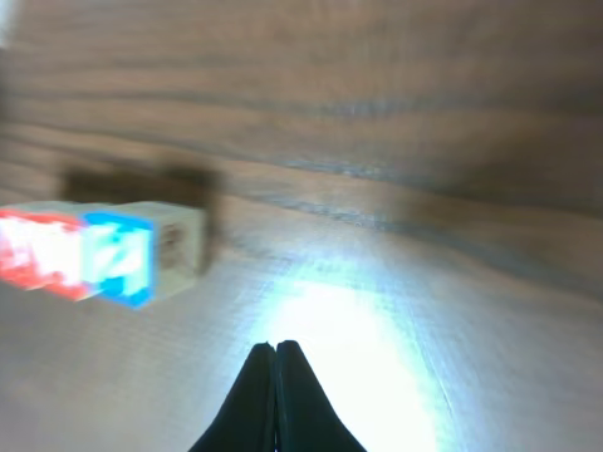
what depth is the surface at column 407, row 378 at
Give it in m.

0.135 metres, roughly.

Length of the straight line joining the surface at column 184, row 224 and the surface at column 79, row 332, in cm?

Looks like 10.2 centimetres.

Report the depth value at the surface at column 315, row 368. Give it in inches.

5.8 inches or so.

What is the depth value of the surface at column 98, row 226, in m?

Approximately 0.137 metres.

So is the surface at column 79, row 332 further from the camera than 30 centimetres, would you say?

Nope.

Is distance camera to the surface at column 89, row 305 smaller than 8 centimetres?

Nope.

